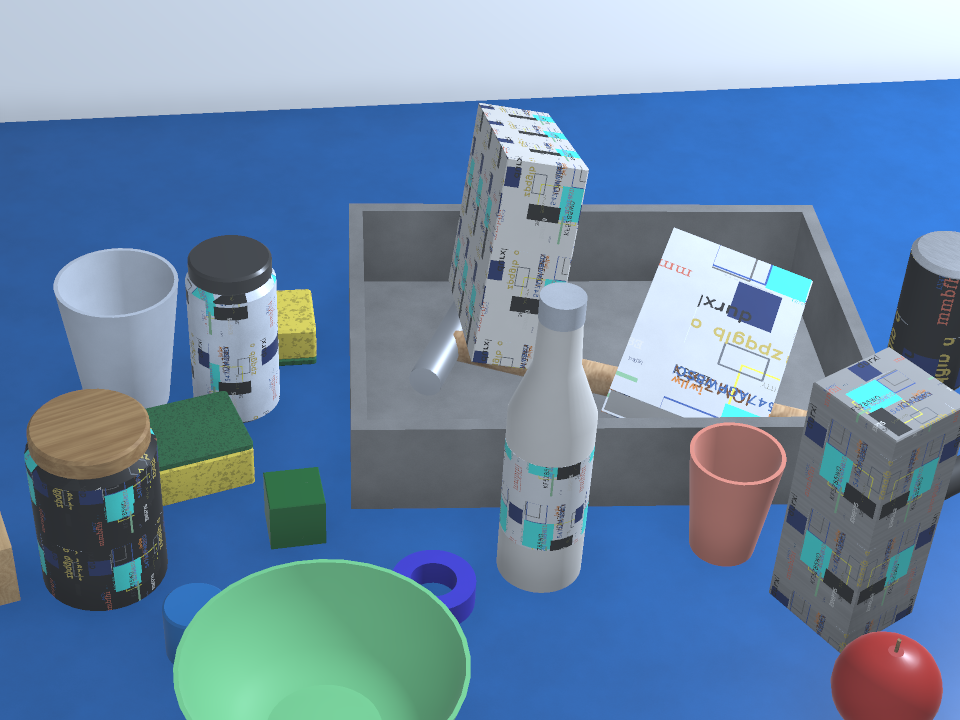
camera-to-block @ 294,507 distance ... 1.2 m
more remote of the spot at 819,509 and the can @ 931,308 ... the can @ 931,308
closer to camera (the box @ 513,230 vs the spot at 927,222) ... the box @ 513,230
